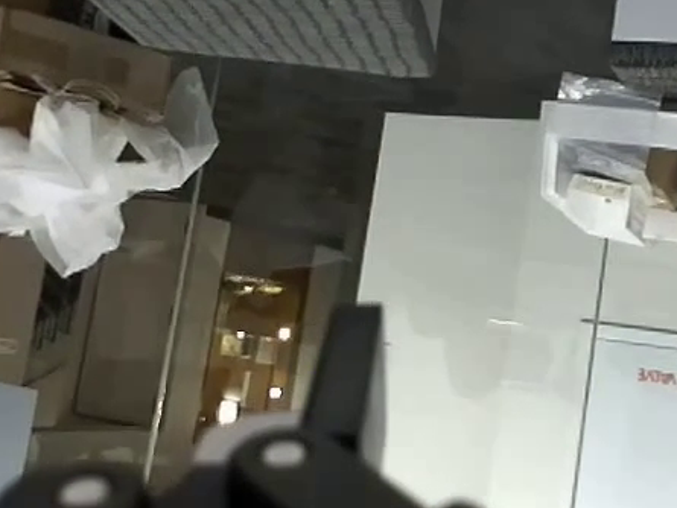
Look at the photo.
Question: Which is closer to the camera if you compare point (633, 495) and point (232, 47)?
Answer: Point (232, 47)

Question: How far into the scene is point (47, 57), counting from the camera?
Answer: Around 2.19m

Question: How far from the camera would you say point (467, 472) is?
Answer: Around 3.97m

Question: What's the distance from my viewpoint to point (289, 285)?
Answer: Around 4.49m

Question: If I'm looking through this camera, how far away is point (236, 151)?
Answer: Around 4.45m

